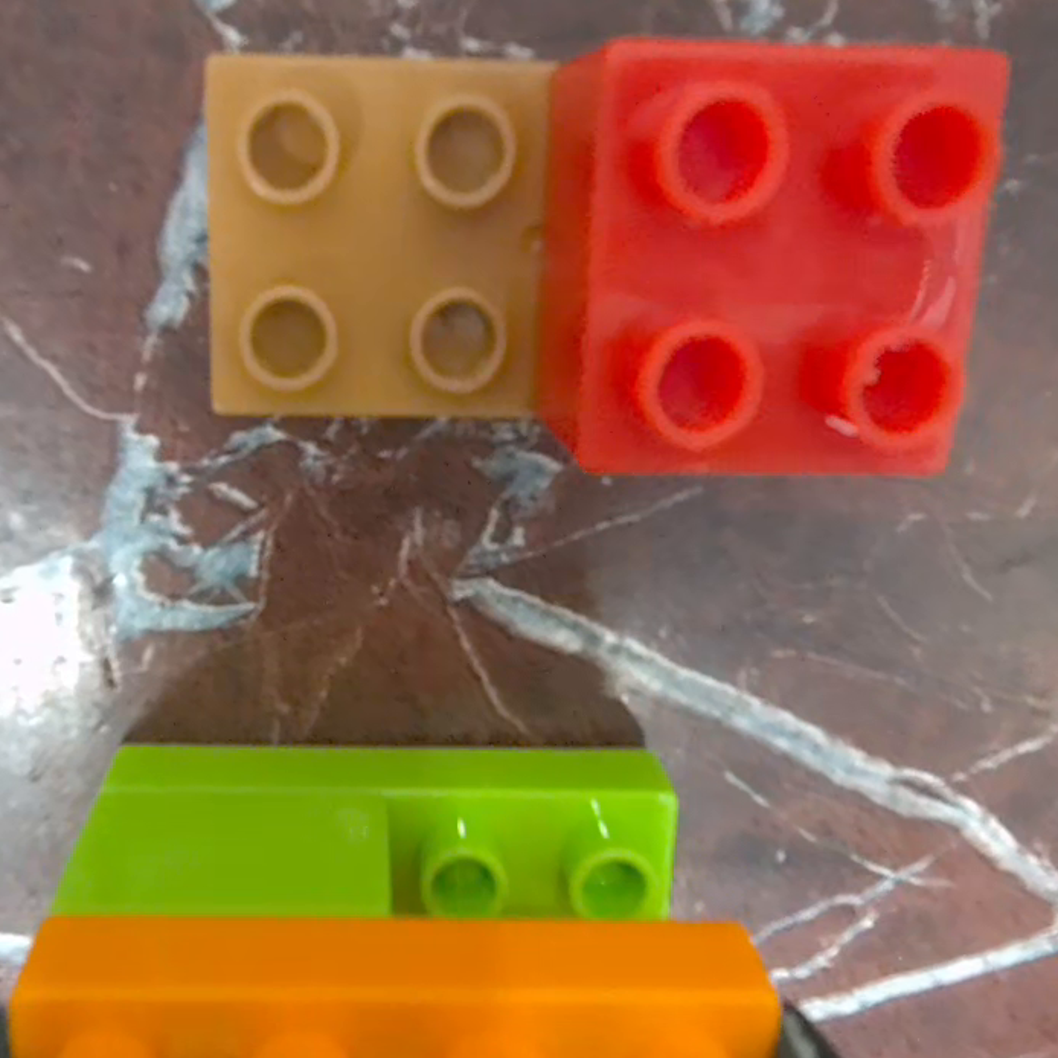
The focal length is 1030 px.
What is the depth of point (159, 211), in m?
0.107
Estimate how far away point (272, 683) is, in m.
0.120
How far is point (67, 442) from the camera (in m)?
0.112
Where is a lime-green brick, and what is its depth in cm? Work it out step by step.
Pixel: (516, 831)
Endpoints: (88, 829), (675, 834)
Span in pixels = sqrt((675 - 88)**2 + (834 - 829)**2) = 587 px
Real span ~ 6.2 cm
Distance from the camera = focal length * real span / span in pixels = 1030 * 6.2 / 587 = 10.9 cm
